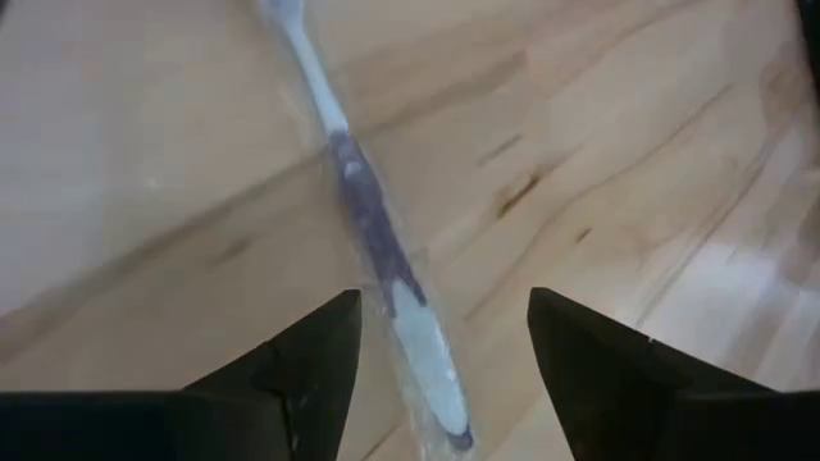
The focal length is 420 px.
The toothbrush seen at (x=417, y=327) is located 42 mm from the end effector's fingertips.
